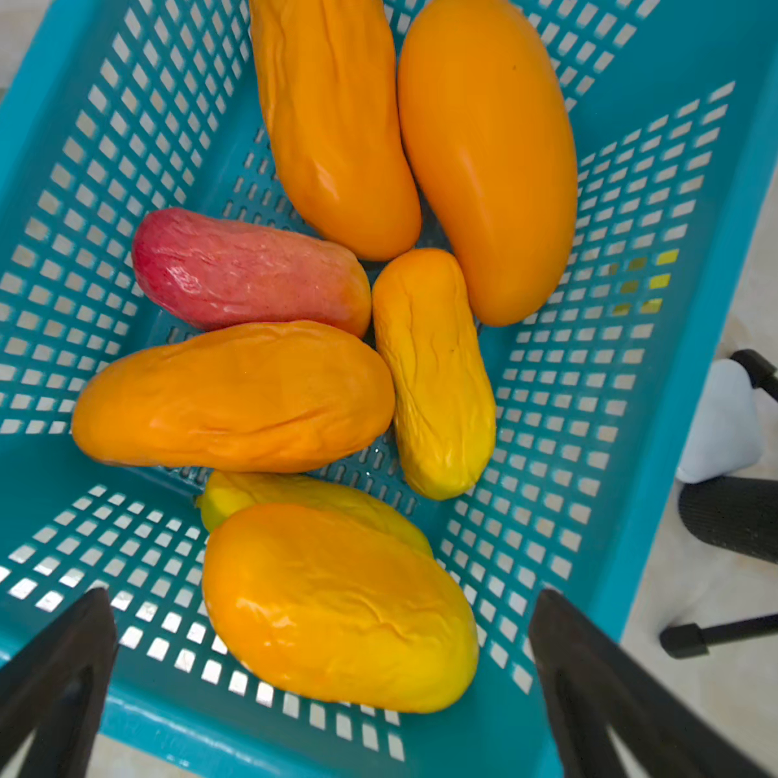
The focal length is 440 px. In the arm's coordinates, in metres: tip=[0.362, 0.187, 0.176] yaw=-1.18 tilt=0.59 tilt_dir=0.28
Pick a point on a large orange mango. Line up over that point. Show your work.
Large orange mango: pixel (487, 128)
Going straight down, the gripper lands at: (317, 543)
Gap right in the picture ≈ 0.077 m
Gap up in the picture ≈ 0.168 m
Picture right, in the arm's axes = (cos(yaw), sin(yaw)) = (cos(-1.18), sin(-1.18)) = (0.381, -0.925)
Picture up, in the arm's axes = (-sin(yaw), cos(yaw)) = (0.925, 0.381)
Move = gap right · picture right + gap up · picture up = 0.077 · (0.381, -0.925) + 0.168 · (0.925, 0.381) = (0.185, -0.007) m
Target = tip + move = (0.362, 0.187) + (0.185, -0.007) = (0.547, 0.180) m
Distance to move = √(0.185² + (-0.007)²) = 0.185 m
Lined up before moving (within 0.02 m)? 0.185 ≥ 0.02, so no
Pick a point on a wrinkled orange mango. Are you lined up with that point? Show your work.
Wrinkled orange mango: pixel (271, 398)
Going straight down, the gripper lands at: (317, 543)
Gap right in the picture ≈ -0.019 m
Gap up in the picture ≈ 0.051 m
Picture right, in the arm's axes = (cos(yaw), sin(yaw)) = (cos(-1.18), sin(-1.18)) = (0.381, -0.925)
Picture up, in the arm's axes = (-sin(yaw), cos(yaw)) = (0.925, 0.381)
Move = gap right · picture right + gap up · picture up = -0.019 · (0.381, -0.925) + 0.051 · (0.925, 0.381) = (0.040, 0.037) m
Target = tip + move = (0.362, 0.187) + (0.040, 0.037) = (0.402, 0.224) m
Distance to move = √(0.040² + 0.037²) = 0.054 m
Lined up (within 0.02 m)? 0.054 ≥ 0.02, so no
